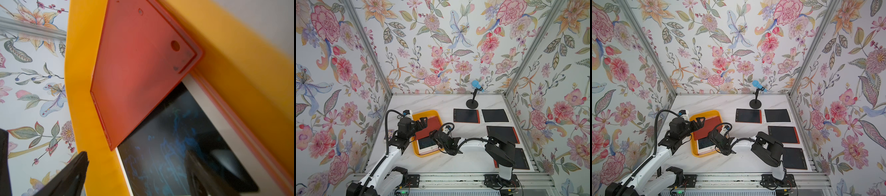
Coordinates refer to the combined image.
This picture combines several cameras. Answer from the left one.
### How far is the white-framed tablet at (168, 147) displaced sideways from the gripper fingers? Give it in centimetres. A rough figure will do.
Right: 4 centimetres.

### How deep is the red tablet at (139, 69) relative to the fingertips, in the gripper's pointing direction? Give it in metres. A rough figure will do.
0.06 metres.

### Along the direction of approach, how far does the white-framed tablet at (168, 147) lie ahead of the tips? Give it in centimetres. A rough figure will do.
2 centimetres.

